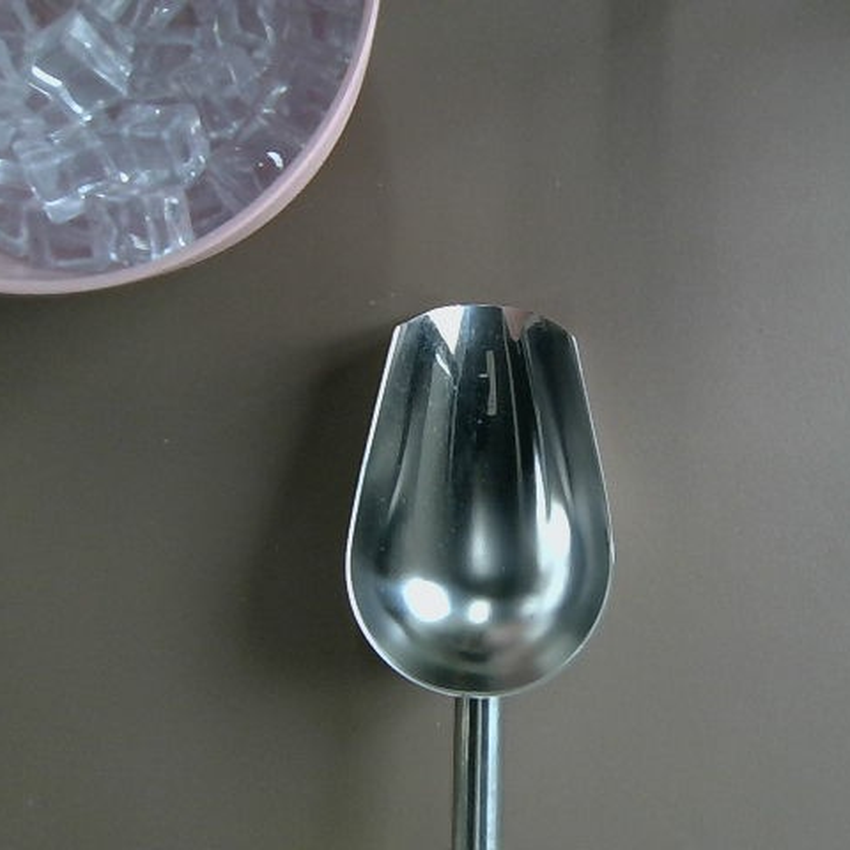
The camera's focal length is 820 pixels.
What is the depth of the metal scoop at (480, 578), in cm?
30.2
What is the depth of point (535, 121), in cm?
33.5
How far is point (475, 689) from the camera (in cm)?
29.7
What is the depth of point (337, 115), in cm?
23.6
